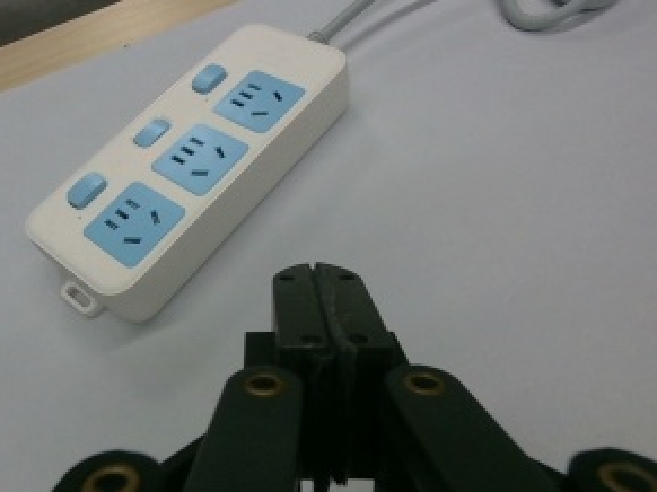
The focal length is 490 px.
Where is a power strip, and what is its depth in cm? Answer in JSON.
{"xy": [134, 220], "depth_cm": 20.6}
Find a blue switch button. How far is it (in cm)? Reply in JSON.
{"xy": [89, 186], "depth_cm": 21.7}
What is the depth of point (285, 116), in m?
0.23
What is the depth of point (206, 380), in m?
0.20
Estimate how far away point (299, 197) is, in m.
0.24
